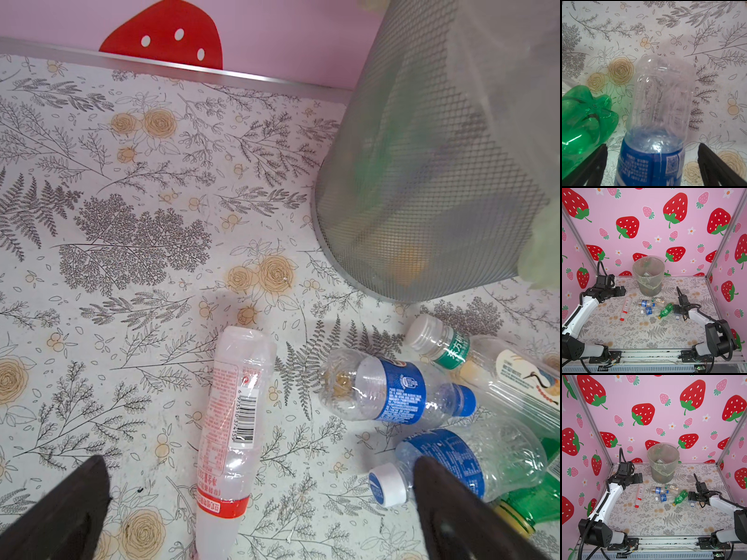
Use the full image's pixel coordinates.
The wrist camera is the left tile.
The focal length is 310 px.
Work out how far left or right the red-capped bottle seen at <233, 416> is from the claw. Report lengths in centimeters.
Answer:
Left: 2.3 centimeters.
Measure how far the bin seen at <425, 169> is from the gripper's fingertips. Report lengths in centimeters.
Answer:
19.4 centimeters.
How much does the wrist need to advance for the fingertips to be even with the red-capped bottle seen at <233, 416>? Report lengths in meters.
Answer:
0.130 meters.
